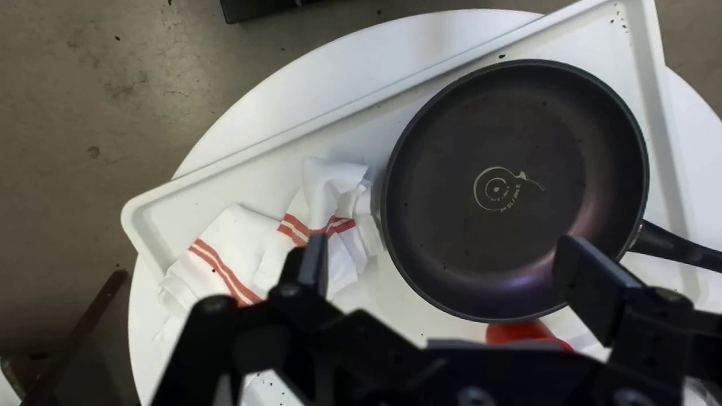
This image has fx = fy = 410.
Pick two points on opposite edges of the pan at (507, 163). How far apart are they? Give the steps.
True span ≈ 29.6 cm
Edge pixels: (381, 224), (647, 157)
Apparent span = sqrt((647 - 381)^2 + (224 - 157)^2) = 274 px
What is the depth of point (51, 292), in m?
1.365
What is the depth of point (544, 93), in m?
0.475
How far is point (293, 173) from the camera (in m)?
0.509
